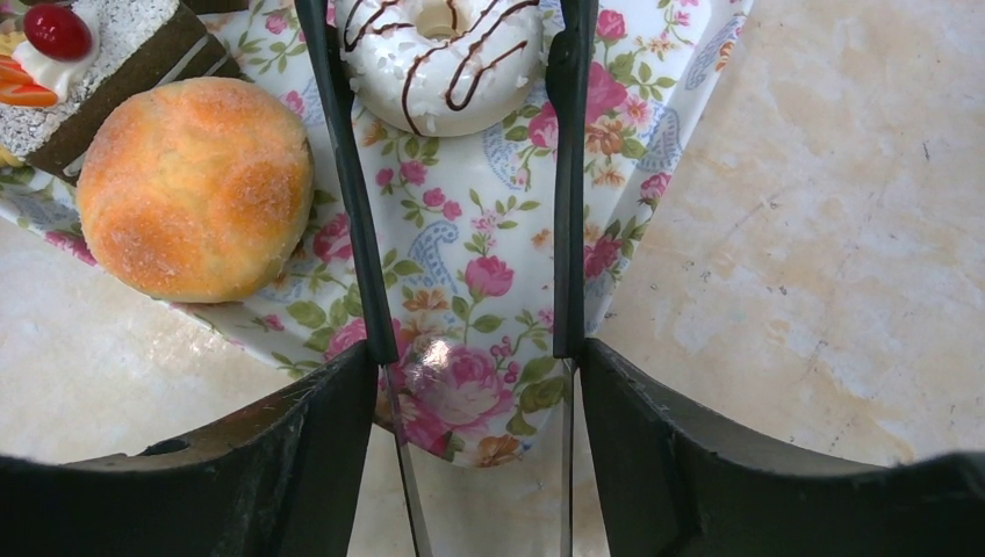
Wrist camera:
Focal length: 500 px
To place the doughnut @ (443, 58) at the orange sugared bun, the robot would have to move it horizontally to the left in the image.
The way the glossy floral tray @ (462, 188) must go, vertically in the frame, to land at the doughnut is up.
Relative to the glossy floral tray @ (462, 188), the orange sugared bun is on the left in the image.
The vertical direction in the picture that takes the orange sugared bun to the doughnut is up.
